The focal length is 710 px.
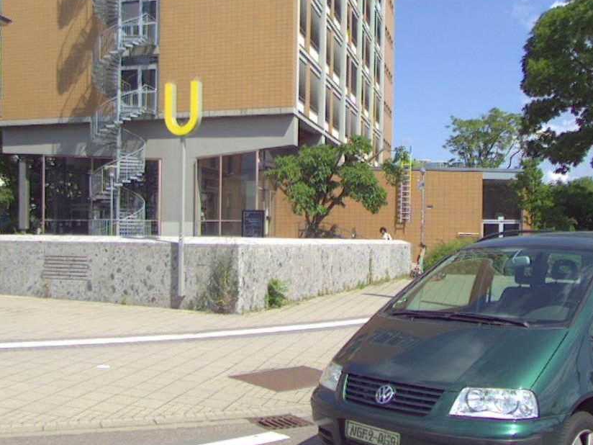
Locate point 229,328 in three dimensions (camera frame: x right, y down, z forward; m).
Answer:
(-1.12, 1.68, 11.68)

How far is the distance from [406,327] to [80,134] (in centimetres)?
3775

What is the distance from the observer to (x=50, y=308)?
13483 mm

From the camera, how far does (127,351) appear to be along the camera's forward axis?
9408 mm

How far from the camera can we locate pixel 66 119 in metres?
39.7

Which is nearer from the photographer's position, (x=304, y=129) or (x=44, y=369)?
(x=44, y=369)

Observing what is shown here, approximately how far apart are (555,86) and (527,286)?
203 ft

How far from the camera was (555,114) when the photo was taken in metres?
62.4

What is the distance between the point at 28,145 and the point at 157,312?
30.8 m

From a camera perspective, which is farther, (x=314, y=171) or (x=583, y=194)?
(x=583, y=194)

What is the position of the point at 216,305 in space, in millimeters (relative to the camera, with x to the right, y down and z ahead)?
(-1582, 1574, 13896)

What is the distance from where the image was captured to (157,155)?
1527 inches

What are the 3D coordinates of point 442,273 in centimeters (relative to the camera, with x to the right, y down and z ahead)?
(116, 39, 581)

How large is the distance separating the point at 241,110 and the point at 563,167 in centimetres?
3228

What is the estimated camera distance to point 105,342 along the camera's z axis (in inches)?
394

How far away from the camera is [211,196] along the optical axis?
45.3 m

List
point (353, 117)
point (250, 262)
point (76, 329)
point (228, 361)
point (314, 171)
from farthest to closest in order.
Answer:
1. point (353, 117)
2. point (314, 171)
3. point (250, 262)
4. point (76, 329)
5. point (228, 361)

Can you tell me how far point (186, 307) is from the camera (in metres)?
14.2

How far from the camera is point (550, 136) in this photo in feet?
197

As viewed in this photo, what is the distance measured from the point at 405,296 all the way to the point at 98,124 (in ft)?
120

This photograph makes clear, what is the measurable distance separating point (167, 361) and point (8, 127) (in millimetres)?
36454

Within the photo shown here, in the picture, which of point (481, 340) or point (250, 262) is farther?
point (250, 262)

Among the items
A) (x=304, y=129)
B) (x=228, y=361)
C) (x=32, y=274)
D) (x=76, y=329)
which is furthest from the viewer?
(x=304, y=129)
